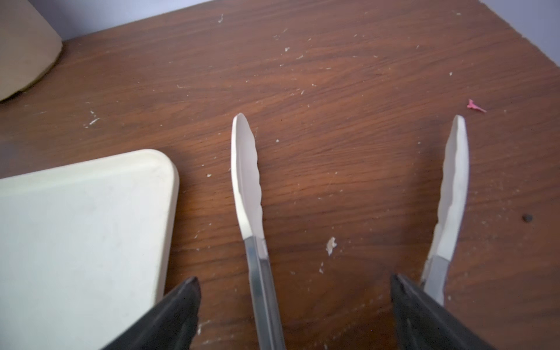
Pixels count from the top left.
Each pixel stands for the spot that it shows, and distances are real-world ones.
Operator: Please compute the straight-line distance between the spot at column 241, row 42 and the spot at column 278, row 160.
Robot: The distance is about 19.5 centimetres.
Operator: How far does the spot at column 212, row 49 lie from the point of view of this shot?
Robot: It's 27.6 centimetres away.
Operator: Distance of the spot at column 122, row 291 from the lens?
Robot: About 14.0 centimetres from the camera.
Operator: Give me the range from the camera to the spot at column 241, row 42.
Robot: 27.4 centimetres, roughly.
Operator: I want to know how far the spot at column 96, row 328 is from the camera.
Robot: Roughly 13.1 centimetres from the viewpoint.
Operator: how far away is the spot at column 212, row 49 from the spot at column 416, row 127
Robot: Approximately 27.3 centimetres.
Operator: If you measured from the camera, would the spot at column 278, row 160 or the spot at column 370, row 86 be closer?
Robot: Looks like the spot at column 278, row 160.
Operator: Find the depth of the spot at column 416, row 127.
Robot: About 17.9 centimetres from the camera.
